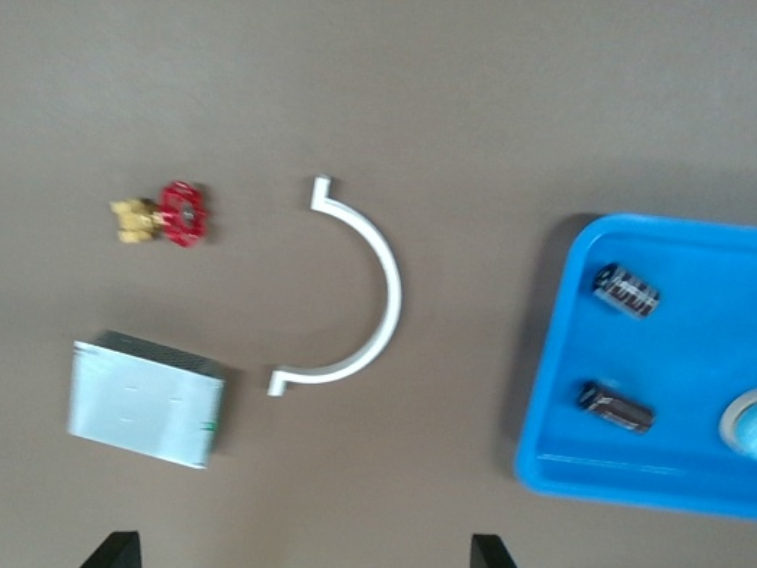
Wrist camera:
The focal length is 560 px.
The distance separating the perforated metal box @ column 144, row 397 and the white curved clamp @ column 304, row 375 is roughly 5.7 inches.
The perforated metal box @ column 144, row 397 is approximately 5.3 inches in width.
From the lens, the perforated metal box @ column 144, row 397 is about 19.9 inches away.
